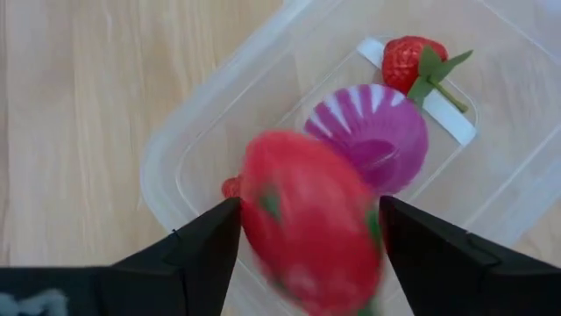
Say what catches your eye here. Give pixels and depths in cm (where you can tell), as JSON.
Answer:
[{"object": "red strawberry", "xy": [412, 56], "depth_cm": 13.6}, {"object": "round red toy", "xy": [311, 220]}, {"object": "clear tupperware", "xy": [176, 149]}, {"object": "magenta white-striped toy", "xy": [377, 132], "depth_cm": 10.8}]

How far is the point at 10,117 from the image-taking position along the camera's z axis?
0.18 m

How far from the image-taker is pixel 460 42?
16.4cm

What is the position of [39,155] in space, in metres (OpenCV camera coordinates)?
(-0.153, -0.002, 0.177)

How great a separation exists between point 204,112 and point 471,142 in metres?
0.15

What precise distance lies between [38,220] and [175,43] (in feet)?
0.45

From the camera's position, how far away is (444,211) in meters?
0.15

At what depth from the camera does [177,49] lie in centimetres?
17.9

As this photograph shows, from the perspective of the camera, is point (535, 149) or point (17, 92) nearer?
point (535, 149)

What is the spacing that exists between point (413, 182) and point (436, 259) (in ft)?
0.30

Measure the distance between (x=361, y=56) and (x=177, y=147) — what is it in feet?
0.40

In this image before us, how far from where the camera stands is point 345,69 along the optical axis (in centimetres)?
16.8

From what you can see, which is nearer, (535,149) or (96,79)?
(535,149)

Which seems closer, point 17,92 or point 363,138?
point 363,138

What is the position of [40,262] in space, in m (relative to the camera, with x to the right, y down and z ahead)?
(-0.144, 0.062, 0.167)

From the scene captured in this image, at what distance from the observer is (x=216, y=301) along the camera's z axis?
0.08m

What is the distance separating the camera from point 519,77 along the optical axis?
0.16 meters

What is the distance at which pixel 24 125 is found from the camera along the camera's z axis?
0.593ft
